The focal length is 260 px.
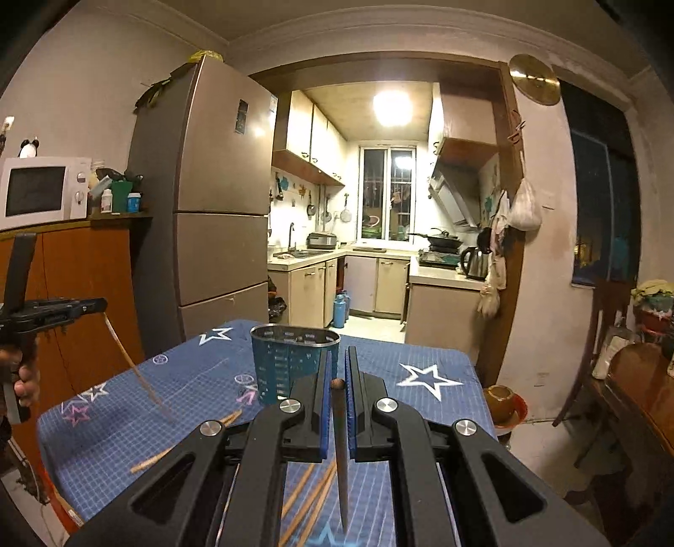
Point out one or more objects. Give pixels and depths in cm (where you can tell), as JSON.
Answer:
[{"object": "pale chopstick", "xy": [135, 370]}, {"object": "tablecloth", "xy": [421, 354], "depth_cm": 66.1}, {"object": "utensil holder", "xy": [291, 358], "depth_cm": 39.8}, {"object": "fridge", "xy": [211, 189], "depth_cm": 88.6}]

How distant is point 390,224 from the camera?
342.4 centimetres

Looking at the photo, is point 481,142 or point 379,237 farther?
point 379,237

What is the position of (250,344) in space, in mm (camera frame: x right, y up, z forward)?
(-237, -161, 681)

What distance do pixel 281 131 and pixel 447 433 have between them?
2.140 metres

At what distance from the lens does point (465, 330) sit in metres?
1.459

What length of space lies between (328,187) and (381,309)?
5.815 feet

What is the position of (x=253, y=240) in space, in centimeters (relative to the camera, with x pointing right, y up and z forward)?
(-39.8, 22.4, 118.9)

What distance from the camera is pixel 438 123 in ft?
4.928

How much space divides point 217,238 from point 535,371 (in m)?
1.758

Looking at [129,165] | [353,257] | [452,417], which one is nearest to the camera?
[452,417]

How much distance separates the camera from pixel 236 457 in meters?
0.063

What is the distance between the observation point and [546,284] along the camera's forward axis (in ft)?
3.325

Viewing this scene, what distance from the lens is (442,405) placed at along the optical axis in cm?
43.2

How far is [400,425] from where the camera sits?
2.73 inches

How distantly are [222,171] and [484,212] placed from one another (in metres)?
1.777

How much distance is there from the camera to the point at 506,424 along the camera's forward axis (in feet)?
3.028

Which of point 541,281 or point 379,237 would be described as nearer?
point 541,281
